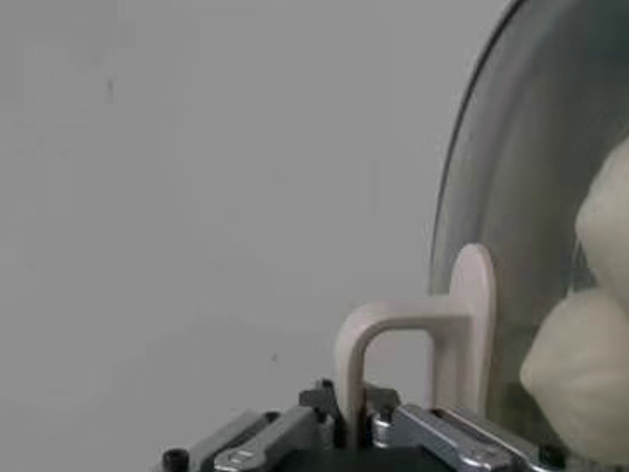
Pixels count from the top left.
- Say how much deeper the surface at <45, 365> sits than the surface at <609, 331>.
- Subtracting the depth of the surface at <609, 331> from that of the surface at <45, 365> gives 0.248 meters.
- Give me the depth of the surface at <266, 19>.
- The camera sees the surface at <266, 19> at a depth of 0.464 meters.
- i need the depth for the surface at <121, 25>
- The surface at <121, 25> lies at roughly 0.464 meters from the camera.
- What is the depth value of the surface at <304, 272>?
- The surface at <304, 272> is at a depth of 0.478 meters.
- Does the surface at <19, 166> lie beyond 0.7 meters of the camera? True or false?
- false
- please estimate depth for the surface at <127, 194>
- Judging by eye, the surface at <127, 194> is 0.472 meters from the camera.
